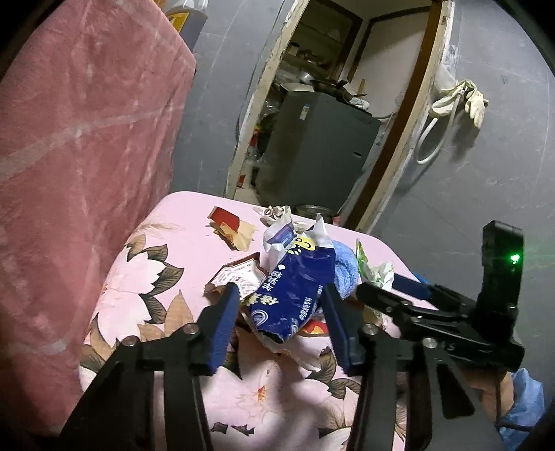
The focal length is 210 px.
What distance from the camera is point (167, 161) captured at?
0.45m

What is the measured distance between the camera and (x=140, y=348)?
6.2 cm

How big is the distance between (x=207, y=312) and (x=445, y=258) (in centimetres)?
98.8

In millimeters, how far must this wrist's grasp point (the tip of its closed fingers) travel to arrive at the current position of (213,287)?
68

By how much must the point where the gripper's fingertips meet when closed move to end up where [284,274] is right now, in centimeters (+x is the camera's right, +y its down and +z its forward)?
(0.4, -0.9, 0.5)

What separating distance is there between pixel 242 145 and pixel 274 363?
68.7 cm

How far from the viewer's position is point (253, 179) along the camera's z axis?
171.2 centimetres

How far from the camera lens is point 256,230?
29.7cm

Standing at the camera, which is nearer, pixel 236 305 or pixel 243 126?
pixel 236 305

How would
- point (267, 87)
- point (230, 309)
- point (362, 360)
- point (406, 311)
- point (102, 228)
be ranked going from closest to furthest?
point (362, 360)
point (230, 309)
point (406, 311)
point (102, 228)
point (267, 87)

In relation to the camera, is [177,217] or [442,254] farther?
[442,254]

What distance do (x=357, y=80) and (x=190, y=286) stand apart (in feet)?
6.57

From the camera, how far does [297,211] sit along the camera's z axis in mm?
1192

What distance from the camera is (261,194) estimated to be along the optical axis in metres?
1.54

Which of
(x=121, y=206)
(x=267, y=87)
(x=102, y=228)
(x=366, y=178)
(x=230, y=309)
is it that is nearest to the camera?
(x=230, y=309)

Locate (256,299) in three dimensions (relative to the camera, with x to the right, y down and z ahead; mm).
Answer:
(-12, 35, 109)

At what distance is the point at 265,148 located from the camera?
158.2cm

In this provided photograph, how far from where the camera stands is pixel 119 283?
0.14 metres

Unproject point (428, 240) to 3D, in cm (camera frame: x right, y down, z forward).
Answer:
(69.7, 2.9, 81.4)

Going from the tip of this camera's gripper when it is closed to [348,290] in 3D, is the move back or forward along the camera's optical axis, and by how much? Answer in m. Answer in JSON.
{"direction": "forward", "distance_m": 0.049}

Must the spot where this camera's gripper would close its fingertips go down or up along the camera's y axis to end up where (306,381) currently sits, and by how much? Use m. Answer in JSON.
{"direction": "down", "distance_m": 0.077}

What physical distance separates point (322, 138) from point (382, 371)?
121.6 centimetres

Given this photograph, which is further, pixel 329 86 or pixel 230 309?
pixel 329 86

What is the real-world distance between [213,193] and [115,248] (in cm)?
56.8

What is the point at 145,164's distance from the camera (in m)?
0.27

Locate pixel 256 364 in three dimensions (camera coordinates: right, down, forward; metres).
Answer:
(-0.016, 0.095, 0.134)

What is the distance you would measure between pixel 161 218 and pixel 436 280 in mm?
1013
